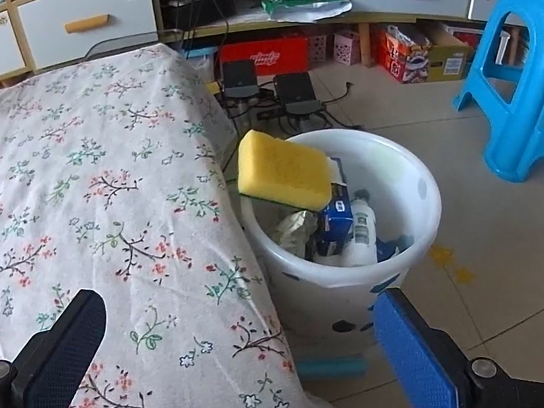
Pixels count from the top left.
Measure the straight-line distance from the yellow sponge near <276, 170> to the white bucket near <322, 305>.
Options: 0.262 meters | 0.129 meters | 1.076 meters | 0.531 meters
0.129 meters
Out of the blue stool and the white bucket near <322, 305>, which is closer in?
Options: the blue stool | the white bucket
the white bucket
How long does the yellow sponge measure from end to end?
Options: 0.090 meters | 0.052 meters | 0.017 meters | 0.030 meters
0.090 meters
